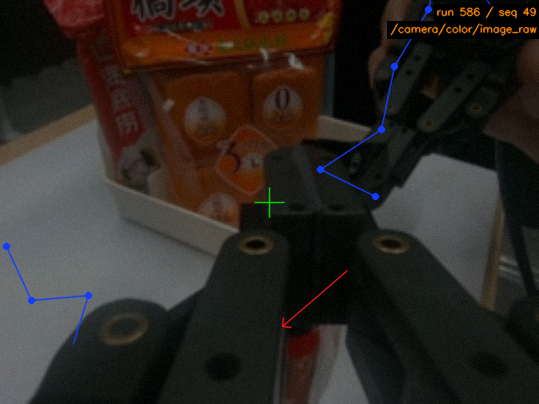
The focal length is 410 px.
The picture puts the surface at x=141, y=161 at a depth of 0.364 m.
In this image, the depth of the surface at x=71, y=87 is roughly 2.217 m.
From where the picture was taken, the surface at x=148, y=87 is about 0.302 m away.
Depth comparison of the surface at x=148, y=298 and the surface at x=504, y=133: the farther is the surface at x=148, y=298.
